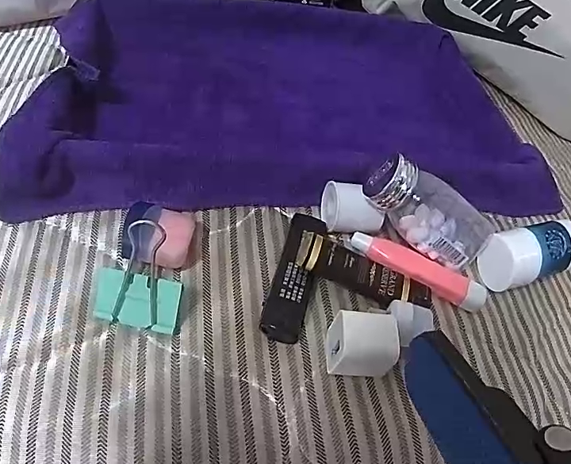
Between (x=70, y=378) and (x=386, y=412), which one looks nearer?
(x=70, y=378)

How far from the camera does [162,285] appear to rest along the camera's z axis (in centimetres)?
23.4

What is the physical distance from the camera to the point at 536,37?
1.255 feet

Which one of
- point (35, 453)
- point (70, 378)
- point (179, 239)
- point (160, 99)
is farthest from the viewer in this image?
point (160, 99)

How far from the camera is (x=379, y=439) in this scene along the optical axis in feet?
0.707

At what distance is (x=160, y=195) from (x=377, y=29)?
0.921ft

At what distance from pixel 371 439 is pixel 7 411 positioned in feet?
0.554

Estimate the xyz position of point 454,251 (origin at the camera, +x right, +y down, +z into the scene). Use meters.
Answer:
(0.101, 0.012, 0.276)

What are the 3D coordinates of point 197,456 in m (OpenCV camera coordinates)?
(-0.035, 0.099, 0.195)

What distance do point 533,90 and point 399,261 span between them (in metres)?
0.268

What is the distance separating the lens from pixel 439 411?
9.7 cm

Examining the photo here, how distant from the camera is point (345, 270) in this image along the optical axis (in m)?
0.254

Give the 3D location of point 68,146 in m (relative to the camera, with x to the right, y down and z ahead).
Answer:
(-0.118, -0.046, 0.245)

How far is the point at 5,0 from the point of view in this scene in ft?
1.115

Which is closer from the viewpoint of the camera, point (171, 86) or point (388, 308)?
point (388, 308)

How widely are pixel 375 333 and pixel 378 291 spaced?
0.037m

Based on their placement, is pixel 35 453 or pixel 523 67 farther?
pixel 523 67

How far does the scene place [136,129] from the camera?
0.312m

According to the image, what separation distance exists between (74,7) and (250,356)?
0.356m

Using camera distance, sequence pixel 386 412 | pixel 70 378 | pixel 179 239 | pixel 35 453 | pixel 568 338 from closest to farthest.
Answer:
pixel 35 453
pixel 70 378
pixel 386 412
pixel 179 239
pixel 568 338

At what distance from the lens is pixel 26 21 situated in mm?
379

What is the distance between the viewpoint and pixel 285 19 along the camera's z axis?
1.339 ft
